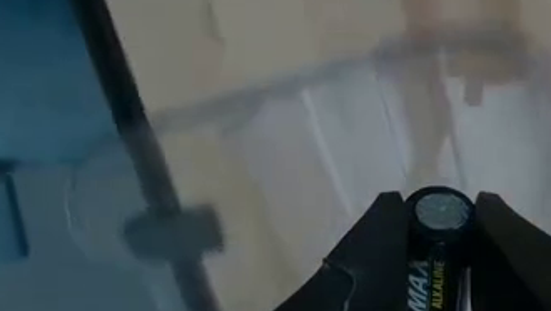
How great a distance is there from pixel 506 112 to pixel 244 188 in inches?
5.54

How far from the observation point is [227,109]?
288 mm

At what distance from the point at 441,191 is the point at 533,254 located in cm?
2.8

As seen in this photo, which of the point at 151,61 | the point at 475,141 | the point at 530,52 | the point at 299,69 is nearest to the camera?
the point at 530,52

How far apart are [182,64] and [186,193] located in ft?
0.23

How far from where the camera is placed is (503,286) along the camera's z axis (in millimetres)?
74

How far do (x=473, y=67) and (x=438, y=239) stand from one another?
165 millimetres

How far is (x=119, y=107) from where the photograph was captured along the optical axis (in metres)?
0.31

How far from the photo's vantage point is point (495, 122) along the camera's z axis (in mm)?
235

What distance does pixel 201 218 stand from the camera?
12.36 inches

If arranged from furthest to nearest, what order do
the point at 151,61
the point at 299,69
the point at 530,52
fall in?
the point at 151,61, the point at 299,69, the point at 530,52

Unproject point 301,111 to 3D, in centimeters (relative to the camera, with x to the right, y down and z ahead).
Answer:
(1.4, -2.2, 27.1)

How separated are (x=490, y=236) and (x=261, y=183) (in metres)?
0.22

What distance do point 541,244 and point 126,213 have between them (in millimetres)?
287

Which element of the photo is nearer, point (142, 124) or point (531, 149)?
point (531, 149)

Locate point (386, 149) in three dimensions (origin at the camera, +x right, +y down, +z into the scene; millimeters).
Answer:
(54, -3, 260)

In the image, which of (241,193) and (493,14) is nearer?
(493,14)

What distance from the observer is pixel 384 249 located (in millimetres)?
77

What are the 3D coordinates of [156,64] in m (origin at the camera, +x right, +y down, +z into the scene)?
(-0.060, -0.047, 0.296)

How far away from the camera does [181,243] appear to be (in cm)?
32.4

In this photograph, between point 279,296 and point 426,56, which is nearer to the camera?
point 426,56

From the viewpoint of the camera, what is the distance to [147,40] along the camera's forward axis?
29.3 cm

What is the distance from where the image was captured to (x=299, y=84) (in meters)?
0.27
